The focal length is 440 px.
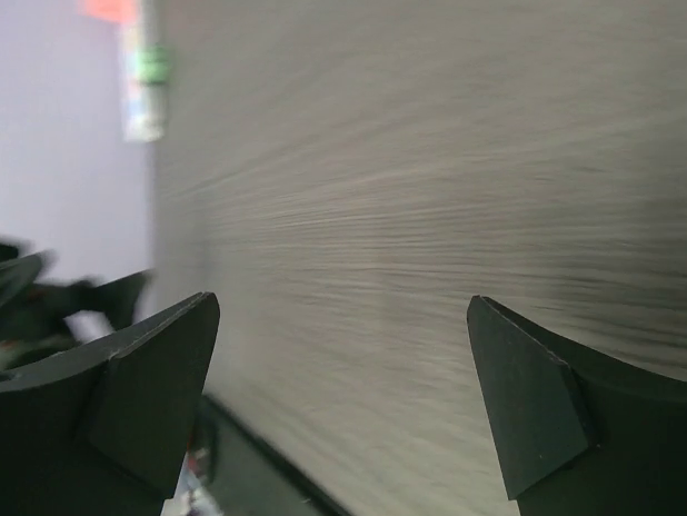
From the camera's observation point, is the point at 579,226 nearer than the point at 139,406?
No

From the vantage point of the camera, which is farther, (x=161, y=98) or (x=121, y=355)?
(x=161, y=98)

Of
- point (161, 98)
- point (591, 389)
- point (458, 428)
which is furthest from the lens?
point (161, 98)

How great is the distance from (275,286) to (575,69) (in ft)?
0.83

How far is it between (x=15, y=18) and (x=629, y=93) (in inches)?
33.80

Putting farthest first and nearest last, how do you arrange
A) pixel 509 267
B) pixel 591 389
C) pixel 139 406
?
pixel 509 267
pixel 139 406
pixel 591 389

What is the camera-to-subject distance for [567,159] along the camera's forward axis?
0.15 metres

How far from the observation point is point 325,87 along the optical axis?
0.28 metres

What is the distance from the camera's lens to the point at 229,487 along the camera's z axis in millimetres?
435

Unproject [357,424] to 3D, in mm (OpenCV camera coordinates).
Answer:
(8, 97, 253)

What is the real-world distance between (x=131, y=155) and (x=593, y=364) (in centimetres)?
82.1

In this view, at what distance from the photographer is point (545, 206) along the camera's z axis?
0.503ft

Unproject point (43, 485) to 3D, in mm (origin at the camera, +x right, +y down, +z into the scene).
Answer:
(-47, 36, 69)

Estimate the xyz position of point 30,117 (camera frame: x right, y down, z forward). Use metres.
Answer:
(-0.493, -0.221, 0.682)

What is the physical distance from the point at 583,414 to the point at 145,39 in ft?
2.59

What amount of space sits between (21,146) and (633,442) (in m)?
0.85

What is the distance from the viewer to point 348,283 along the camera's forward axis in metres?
0.26

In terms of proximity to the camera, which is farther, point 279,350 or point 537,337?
point 279,350

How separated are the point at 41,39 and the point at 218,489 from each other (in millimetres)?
719

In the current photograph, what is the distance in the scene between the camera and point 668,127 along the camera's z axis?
0.399 ft

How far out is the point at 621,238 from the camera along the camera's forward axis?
132 millimetres

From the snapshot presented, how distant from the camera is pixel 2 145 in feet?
2.19

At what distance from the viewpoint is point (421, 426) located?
0.681ft
